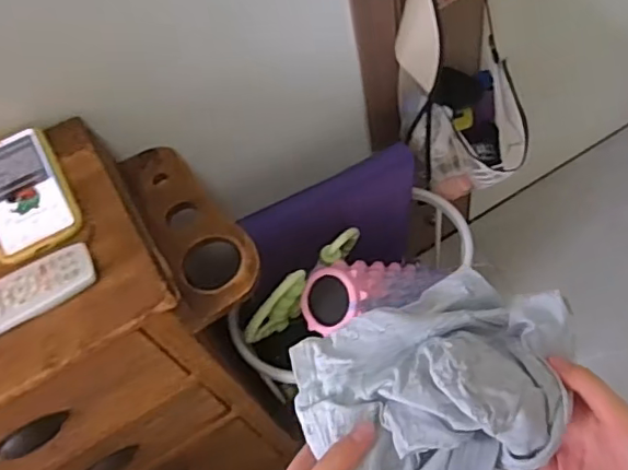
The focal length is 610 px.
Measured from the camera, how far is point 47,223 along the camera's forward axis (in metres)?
0.701

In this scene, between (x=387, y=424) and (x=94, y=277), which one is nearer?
(x=387, y=424)

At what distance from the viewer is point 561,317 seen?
367mm

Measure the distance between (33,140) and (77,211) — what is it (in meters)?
0.120

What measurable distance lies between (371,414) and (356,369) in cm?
3.3

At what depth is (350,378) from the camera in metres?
0.391

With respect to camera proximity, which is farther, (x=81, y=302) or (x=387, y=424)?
(x=81, y=302)

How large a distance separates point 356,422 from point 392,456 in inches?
1.15

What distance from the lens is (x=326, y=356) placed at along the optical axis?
400 mm

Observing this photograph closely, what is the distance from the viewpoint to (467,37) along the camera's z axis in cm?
104.4

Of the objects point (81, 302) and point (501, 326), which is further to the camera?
point (81, 302)

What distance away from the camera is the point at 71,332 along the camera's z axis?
636 mm

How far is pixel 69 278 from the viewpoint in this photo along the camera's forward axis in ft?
2.087

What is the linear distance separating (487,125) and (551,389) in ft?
2.521

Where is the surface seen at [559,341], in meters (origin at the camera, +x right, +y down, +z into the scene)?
(0.156, 0.067, 0.366)

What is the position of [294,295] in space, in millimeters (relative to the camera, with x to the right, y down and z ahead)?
(-22, 92, 965)

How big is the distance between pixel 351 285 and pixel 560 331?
562 millimetres

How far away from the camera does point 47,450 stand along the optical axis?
764 mm

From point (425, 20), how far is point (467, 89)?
9.92 inches

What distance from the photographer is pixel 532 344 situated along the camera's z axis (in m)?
0.367

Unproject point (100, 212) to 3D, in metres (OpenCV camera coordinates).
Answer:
(-0.220, -0.025, 0.702)
